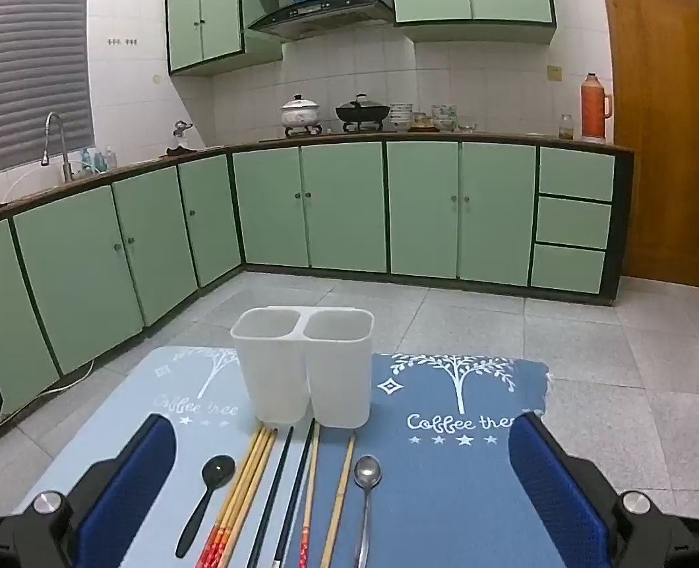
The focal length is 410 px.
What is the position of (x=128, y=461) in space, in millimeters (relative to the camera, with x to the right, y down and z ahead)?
(-55, 43, 82)

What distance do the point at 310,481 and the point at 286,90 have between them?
2.632 metres

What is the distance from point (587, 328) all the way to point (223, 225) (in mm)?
1987

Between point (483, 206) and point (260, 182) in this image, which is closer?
point (483, 206)

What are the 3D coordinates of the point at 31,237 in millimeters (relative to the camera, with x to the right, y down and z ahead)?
(-1184, -195, 1164)

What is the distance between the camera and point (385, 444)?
42.0 cm

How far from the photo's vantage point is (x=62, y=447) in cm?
103.7

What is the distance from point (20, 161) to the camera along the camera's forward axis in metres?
1.446

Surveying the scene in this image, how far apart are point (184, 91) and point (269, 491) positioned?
9.257 ft

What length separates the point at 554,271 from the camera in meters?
1.780

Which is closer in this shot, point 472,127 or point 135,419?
point 135,419

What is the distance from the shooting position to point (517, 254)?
182.9cm

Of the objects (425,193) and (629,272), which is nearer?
(425,193)

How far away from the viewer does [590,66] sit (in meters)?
1.750

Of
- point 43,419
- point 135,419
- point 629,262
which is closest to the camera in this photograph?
point 135,419

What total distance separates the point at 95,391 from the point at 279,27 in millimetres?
2119

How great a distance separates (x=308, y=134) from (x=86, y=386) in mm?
1786

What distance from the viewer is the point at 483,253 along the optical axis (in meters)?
1.899

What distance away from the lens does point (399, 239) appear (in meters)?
2.042

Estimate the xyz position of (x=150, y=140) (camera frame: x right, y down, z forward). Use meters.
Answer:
(-1.260, -0.932, 2.240)

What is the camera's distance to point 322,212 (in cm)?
215.1

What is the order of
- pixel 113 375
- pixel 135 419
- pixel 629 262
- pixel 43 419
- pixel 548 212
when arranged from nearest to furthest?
pixel 135 419 → pixel 43 419 → pixel 113 375 → pixel 548 212 → pixel 629 262

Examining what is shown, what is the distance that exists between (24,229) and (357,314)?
4.603 feet
